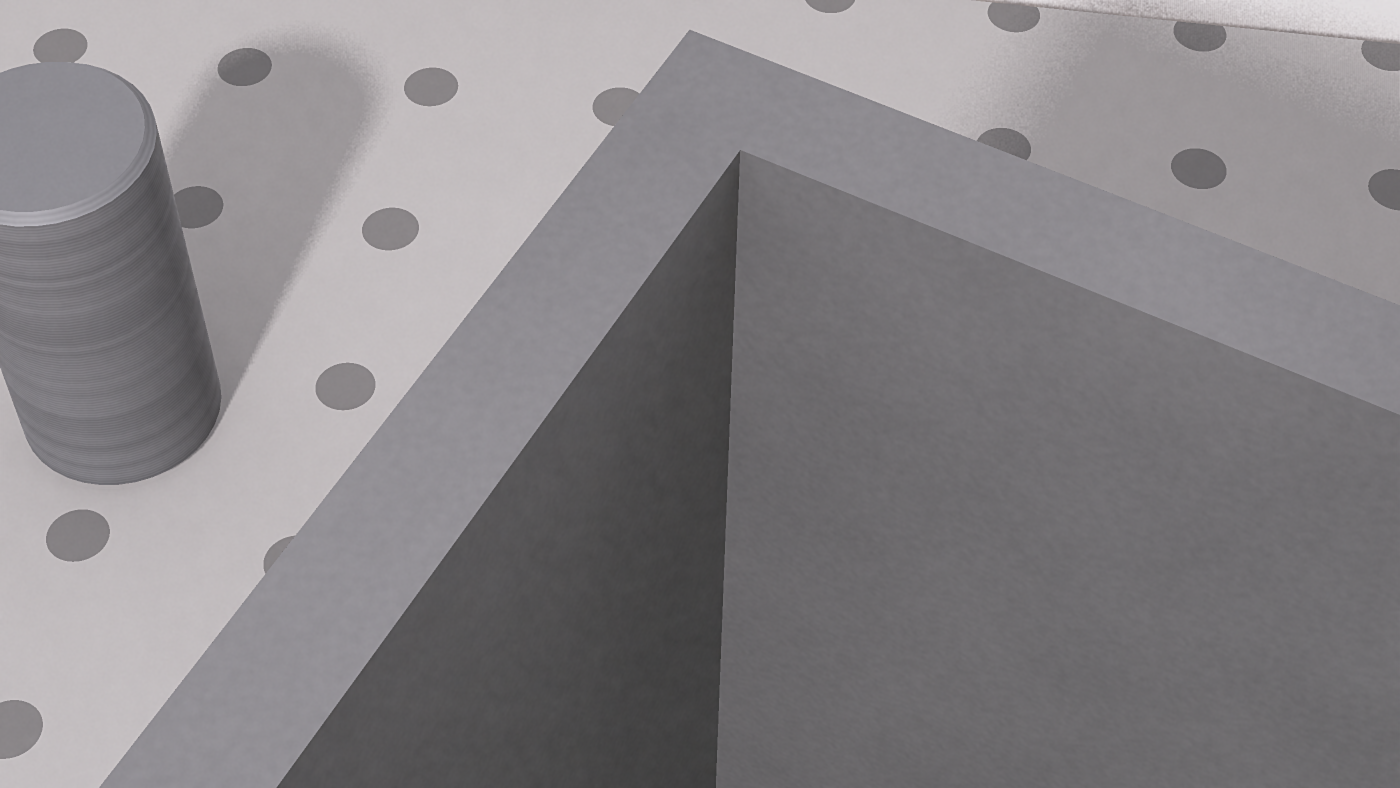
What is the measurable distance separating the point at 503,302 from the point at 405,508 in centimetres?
1.8

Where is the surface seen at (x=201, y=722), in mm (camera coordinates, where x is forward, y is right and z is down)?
(138, -29, 19)

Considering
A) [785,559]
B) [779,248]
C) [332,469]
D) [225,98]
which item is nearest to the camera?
[779,248]

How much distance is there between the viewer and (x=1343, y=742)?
0.183 meters

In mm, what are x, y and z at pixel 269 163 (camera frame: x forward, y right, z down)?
(398, -73, -39)

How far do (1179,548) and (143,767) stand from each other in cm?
7.9

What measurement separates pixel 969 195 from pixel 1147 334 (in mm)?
16

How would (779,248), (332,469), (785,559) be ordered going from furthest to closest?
(332,469) > (785,559) > (779,248)

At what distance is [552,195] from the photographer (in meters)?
0.394

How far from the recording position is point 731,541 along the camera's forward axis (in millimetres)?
206

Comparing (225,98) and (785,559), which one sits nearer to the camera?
(785,559)

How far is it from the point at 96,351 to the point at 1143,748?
18.4 centimetres

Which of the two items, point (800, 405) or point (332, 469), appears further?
point (332, 469)

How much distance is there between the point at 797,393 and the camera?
0.185 metres

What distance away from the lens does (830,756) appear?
0.740 feet

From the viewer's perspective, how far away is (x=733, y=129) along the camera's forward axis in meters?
0.168

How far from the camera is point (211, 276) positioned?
15.07 inches

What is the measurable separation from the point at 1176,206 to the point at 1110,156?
15 mm

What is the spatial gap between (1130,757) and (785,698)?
0.119ft

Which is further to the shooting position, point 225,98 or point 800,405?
point 225,98

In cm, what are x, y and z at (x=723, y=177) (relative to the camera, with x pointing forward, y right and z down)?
(16.6, 0.2, -1.5)

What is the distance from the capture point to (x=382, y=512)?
0.484 feet

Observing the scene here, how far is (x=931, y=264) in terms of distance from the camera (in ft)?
0.543
